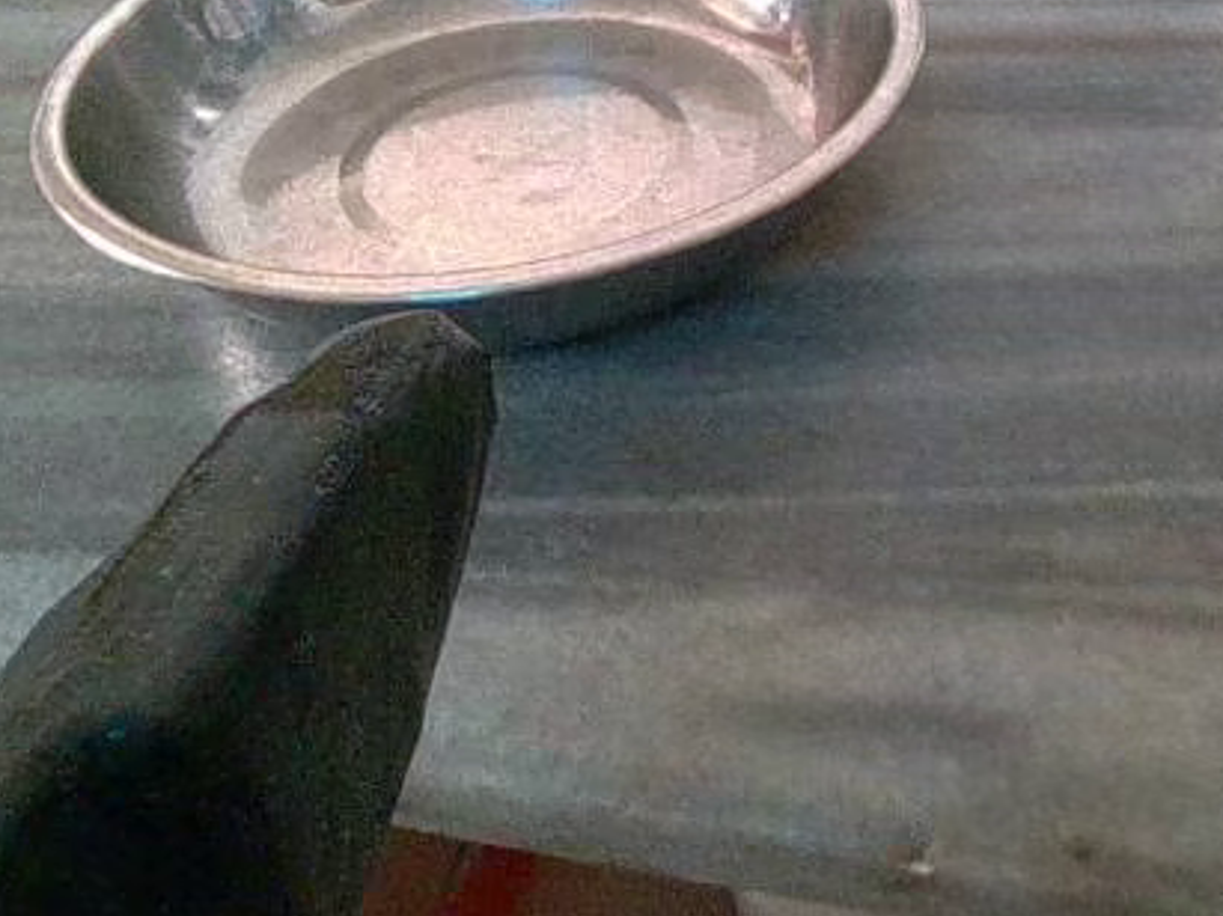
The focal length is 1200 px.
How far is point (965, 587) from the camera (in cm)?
17.1
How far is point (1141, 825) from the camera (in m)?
0.15
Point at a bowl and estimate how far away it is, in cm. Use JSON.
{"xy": [522, 99], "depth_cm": 25.7}
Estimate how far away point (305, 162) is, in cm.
24.0
